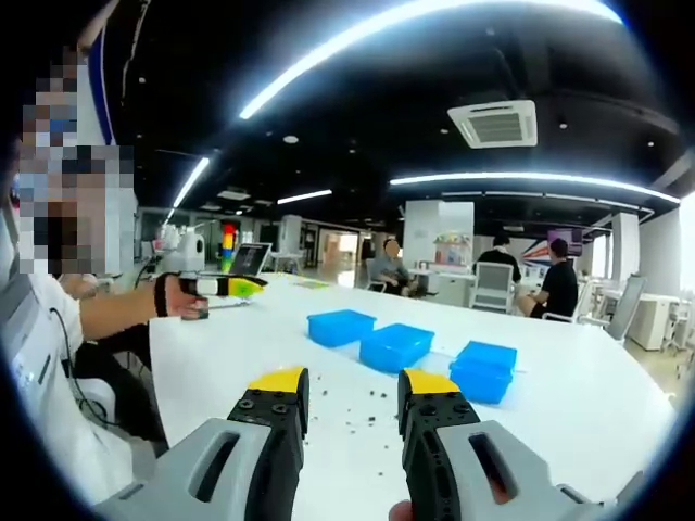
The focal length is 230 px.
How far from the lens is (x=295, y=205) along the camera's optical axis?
499.5 centimetres

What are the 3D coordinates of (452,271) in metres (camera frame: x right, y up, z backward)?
(1.775, -0.160, -3.796)

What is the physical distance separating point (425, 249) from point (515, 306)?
2.58m

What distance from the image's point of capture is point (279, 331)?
2.023 feet

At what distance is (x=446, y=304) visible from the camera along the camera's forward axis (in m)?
3.07

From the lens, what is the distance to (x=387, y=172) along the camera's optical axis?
4005 mm

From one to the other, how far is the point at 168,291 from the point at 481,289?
2736 mm

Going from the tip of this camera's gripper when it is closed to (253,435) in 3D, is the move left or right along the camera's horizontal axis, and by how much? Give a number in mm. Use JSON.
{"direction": "left", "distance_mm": 43}

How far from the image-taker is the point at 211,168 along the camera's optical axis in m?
3.90

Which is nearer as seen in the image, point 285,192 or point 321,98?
point 321,98

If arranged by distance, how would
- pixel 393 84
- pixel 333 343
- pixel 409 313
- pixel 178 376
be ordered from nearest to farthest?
pixel 178 376, pixel 333 343, pixel 409 313, pixel 393 84

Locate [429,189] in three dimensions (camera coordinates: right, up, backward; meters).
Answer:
(1.691, 1.608, -4.638)

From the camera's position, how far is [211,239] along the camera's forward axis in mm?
4928

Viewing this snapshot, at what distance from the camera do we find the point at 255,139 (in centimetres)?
300.8

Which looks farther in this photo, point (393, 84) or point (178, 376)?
point (393, 84)

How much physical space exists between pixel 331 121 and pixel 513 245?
4.65 meters

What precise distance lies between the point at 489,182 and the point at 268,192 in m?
4.81

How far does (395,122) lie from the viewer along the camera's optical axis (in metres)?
2.45

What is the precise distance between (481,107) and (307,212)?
4097mm

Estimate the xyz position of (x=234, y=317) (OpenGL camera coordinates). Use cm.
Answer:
(-39.2, -18.2, -67.6)

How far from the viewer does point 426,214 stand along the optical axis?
15.486ft

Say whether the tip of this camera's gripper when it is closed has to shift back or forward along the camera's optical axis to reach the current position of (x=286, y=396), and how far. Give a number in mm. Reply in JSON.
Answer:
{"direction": "back", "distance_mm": 47}

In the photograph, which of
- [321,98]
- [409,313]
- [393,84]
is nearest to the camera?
[409,313]

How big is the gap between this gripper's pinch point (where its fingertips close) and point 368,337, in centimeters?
41.3

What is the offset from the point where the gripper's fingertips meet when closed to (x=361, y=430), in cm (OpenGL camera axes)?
(0.1, -17.6, -12.7)

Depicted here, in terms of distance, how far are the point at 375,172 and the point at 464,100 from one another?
2.51m

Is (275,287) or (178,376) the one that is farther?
(275,287)
